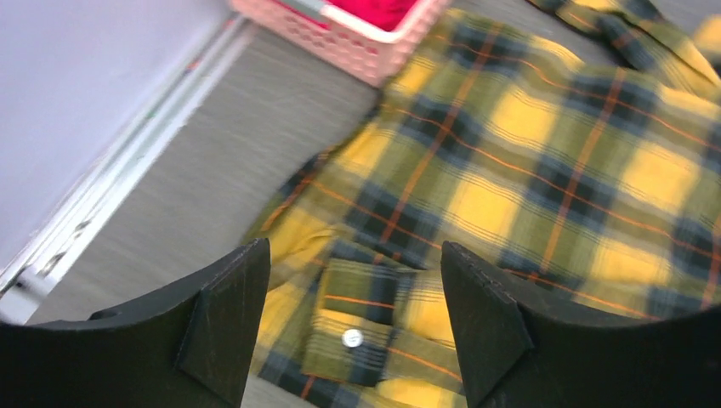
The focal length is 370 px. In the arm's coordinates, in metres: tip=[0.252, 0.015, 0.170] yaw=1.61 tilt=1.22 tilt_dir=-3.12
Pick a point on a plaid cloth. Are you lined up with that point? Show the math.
Plaid cloth: at (529, 155)
Going straight down, the gripper lands at: (346, 291)
Gap right in the image ~ 0.169 m
Gap up in the image ~ 0.127 m
Image right, in the arm's axes = (cos(yaw), sin(yaw)) = (cos(1.61), sin(1.61)) = (-0.039, 0.999)
Image up, in the arm's axes = (-sin(yaw), cos(yaw)) = (-0.999, -0.039)
Move = gap right * image right + gap up * image up = 0.169 * (-0.039, 0.999) + 0.127 * (-0.999, -0.039) = (-0.133, 0.164) m
Target = tip + move = (0.252, 0.015) + (-0.133, 0.164) = (0.119, 0.179) m
Length of the move = sqrt((-0.133)**2 + 0.164**2) = 0.211 m
Lined up (within 0.02 m)? 0.211 >= 0.02, so no
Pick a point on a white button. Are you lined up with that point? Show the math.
White button: at (351, 337)
Going straight down, the gripper lands at: (346, 291)
Gap right in the image ~ 0.004 m
Gap up in the image ~ -0.033 m
Image right, in the arm's axes = (cos(yaw), sin(yaw)) = (cos(1.61), sin(1.61)) = (-0.039, 0.999)
Image up, in the arm's axes = (-sin(yaw), cos(yaw)) = (-0.999, -0.039)
Move = gap right * image right + gap up * image up = 0.004 * (-0.039, 0.999) + (-0.033) * (-0.999, -0.039) = (0.033, 0.005) m
Target = tip + move = (0.252, 0.015) + (0.033, 0.005) = (0.285, 0.020) m
Length of the move = sqrt(0.033**2 + 0.005**2) = 0.033 m
Lined up (within 0.02 m)? 0.033 >= 0.02, so no
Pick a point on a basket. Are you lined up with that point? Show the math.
Basket: at (369, 51)
Going straight down, the gripper lands at: (346, 291)
Gap right in the image ~ 0.016 m
Gap up in the image ~ 0.196 m
Image right, in the arm's axes = (cos(yaw), sin(yaw)) = (cos(1.61), sin(1.61)) = (-0.039, 0.999)
Image up, in the arm's axes = (-sin(yaw), cos(yaw)) = (-0.999, -0.039)
Move = gap right * image right + gap up * image up = 0.016 * (-0.039, 0.999) + 0.196 * (-0.999, -0.039) = (-0.196, 0.008) m
Target = tip + move = (0.252, 0.015) + (-0.196, 0.008) = (0.056, 0.023) m
Length of the move = sqrt((-0.196)**2 + 0.008**2) = 0.196 m
Lined up (within 0.02 m)? 0.196 >= 0.02, so no
